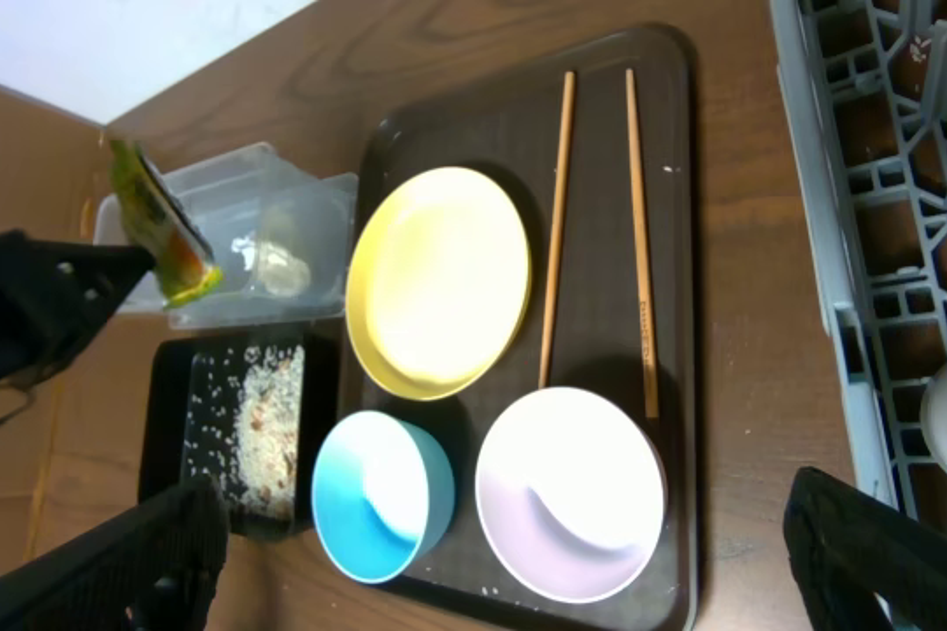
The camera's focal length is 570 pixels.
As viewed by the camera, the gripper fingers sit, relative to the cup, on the right.
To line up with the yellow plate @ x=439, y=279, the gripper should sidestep left.
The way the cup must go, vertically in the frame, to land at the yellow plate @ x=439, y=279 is up.
